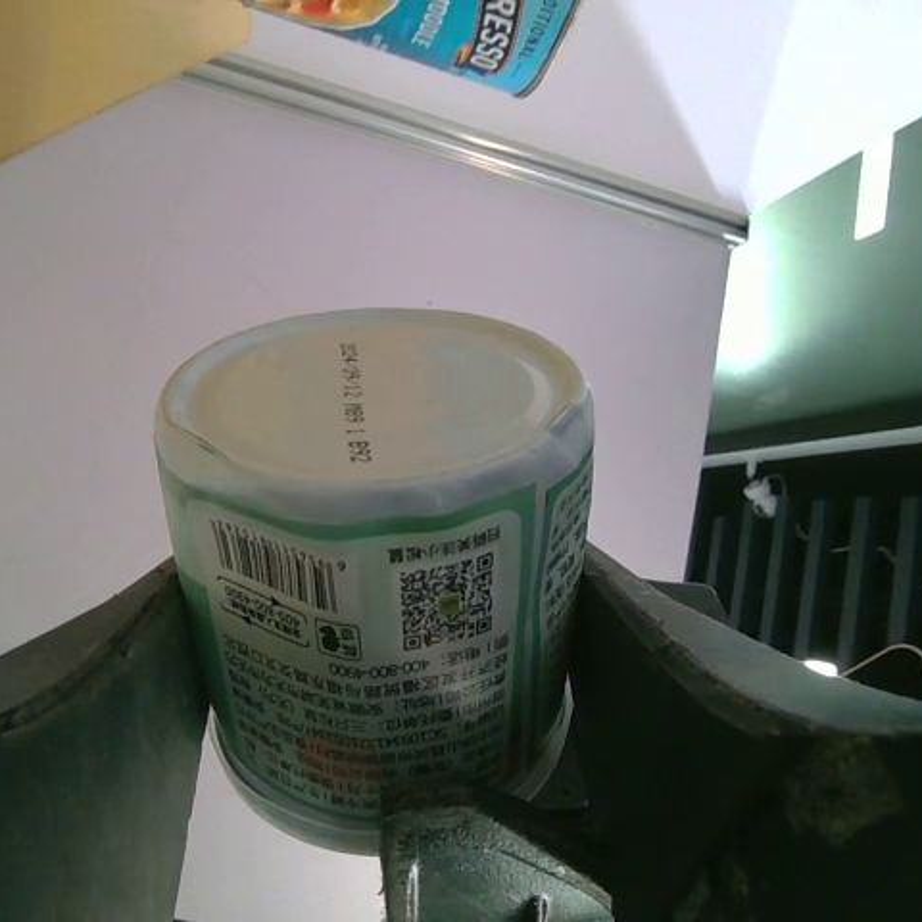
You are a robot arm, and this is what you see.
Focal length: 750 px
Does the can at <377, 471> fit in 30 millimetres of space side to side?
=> No
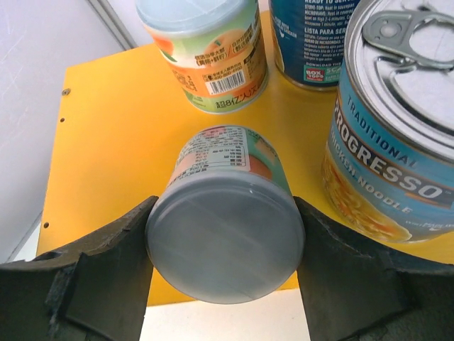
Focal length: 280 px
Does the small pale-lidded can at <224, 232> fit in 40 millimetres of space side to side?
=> No
